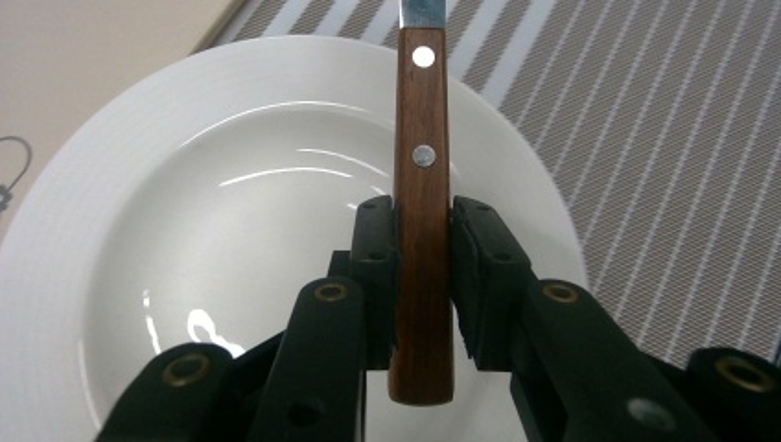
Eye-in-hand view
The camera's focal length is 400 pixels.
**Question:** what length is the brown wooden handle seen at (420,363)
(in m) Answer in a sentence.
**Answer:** End to end, the brown wooden handle seen at (420,363) spans about 0.092 m.

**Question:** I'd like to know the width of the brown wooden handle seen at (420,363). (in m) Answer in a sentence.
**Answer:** The real-world width of the brown wooden handle seen at (420,363) is close to 0.012 m.

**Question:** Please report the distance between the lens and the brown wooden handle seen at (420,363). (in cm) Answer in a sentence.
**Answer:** The camera sees the brown wooden handle seen at (420,363) at a depth of 8.9 cm.

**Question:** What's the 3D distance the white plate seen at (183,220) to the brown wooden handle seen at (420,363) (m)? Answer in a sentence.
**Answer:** Taking depth into account, the white plate seen at (183,220) and the brown wooden handle seen at (420,363) are 0.126 m apart.

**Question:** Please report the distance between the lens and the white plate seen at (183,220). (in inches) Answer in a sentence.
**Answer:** Measured from the camera, the white plate seen at (183,220) is 6.6 in away.

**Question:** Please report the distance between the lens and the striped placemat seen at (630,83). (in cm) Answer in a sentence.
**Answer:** The z-distance from the camera to the striped placemat seen at (630,83) is 19.8 cm.

